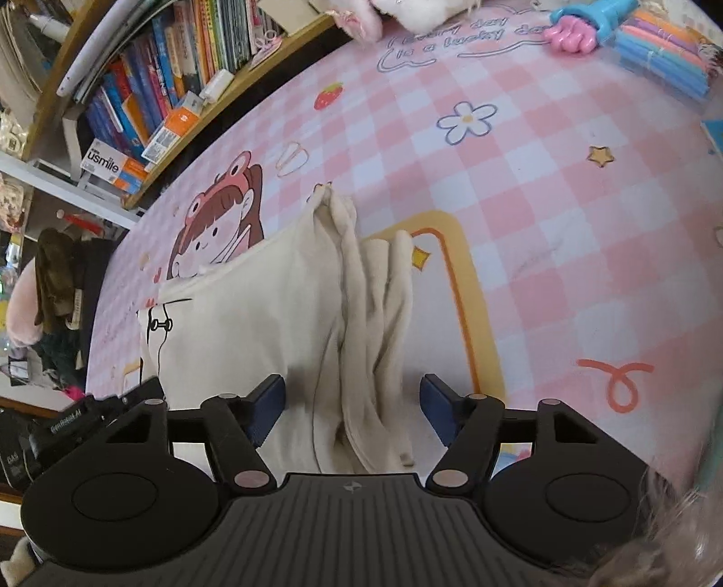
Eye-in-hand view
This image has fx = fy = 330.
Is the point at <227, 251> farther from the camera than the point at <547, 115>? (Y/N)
Y
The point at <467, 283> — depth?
Relative to the camera, the point at <467, 283> sits at a depth of 169 millimeters.
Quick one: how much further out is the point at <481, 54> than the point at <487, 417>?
Depth-wise, the point at <481, 54> exceeds the point at <487, 417> by 125 millimeters.
